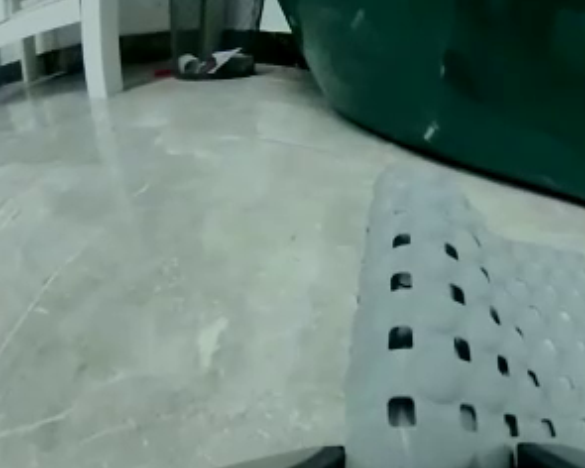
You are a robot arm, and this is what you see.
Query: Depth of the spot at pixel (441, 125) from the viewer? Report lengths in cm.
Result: 31.0 cm
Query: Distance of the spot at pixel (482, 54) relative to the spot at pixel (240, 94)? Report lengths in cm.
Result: 40.8 cm
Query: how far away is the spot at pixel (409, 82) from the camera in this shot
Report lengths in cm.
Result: 30.5 cm
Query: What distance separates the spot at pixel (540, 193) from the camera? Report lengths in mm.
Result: 301 mm
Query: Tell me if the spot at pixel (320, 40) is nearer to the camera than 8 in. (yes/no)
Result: no
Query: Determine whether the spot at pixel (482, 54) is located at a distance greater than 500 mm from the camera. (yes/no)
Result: no
